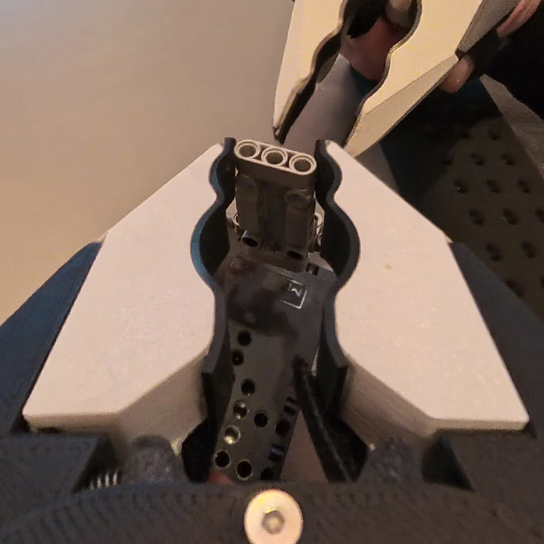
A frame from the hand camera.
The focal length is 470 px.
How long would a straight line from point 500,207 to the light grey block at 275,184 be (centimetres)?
Approx. 18.7 centimetres
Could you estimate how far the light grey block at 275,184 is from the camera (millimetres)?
Approx. 130 millimetres
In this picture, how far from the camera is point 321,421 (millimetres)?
Approx. 170 millimetres
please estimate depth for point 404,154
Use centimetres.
Approx. 27.5 centimetres
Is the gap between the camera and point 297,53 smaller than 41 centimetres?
Yes
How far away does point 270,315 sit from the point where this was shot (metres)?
Approx. 0.194 metres
